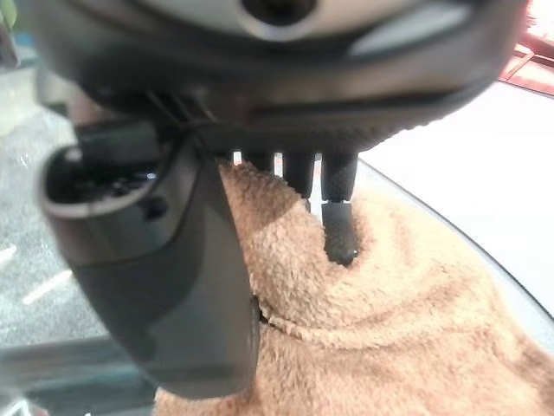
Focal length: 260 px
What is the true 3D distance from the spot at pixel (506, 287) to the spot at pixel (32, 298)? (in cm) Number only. 35.9
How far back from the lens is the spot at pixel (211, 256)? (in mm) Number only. 62
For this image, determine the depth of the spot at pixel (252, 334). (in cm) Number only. 8.1
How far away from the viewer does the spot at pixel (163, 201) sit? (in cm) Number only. 5.1
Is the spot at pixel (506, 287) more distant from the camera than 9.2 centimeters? yes
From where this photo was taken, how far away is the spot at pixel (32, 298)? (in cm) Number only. 19.5
